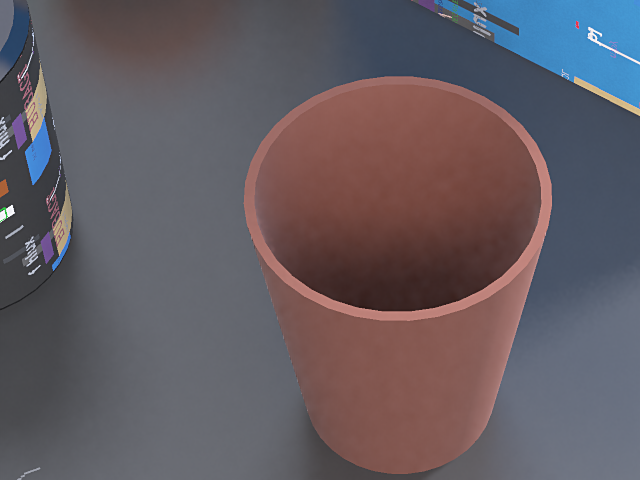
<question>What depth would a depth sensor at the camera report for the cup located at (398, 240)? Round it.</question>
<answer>26in.</answer>
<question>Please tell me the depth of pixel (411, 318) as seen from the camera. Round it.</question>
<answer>22in.</answer>
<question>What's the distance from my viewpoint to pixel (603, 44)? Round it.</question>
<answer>29in.</answer>
